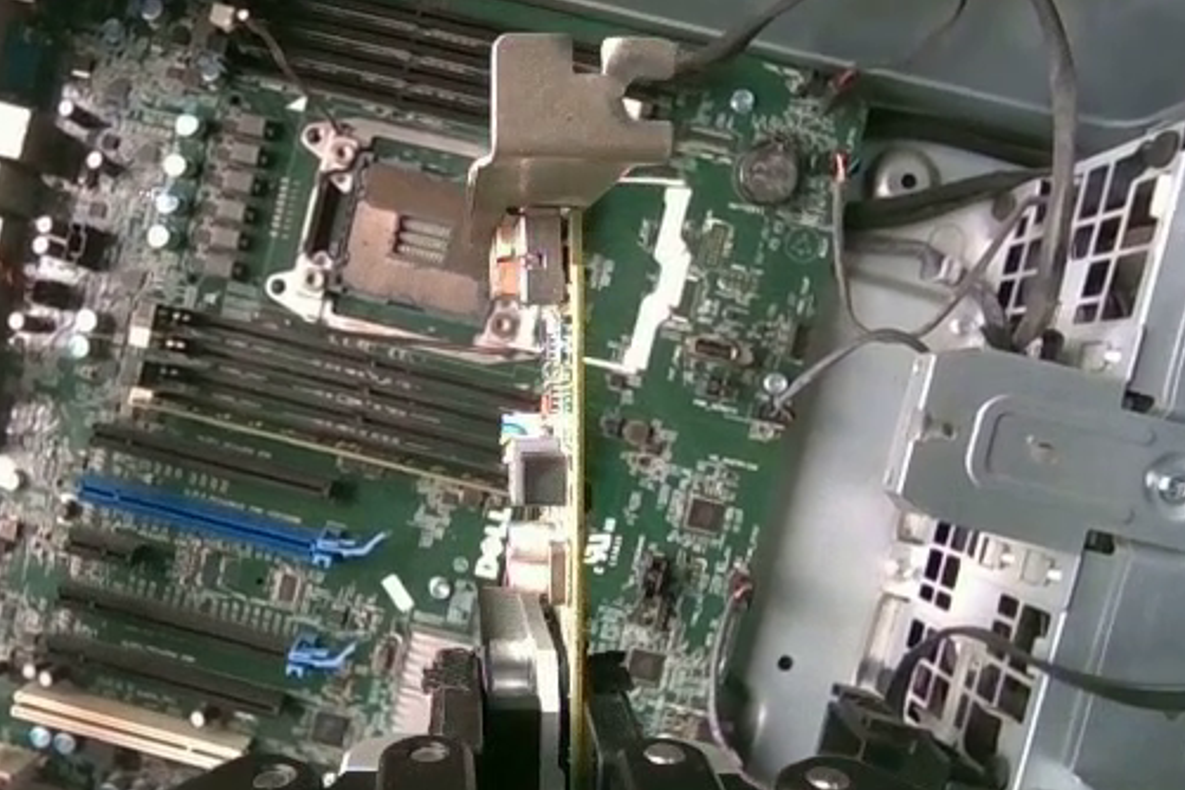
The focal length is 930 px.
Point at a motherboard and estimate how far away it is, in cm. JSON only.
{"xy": [318, 412], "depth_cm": 33.6}
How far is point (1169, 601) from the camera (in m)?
0.253
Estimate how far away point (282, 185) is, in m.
0.338
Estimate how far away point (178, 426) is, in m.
0.341
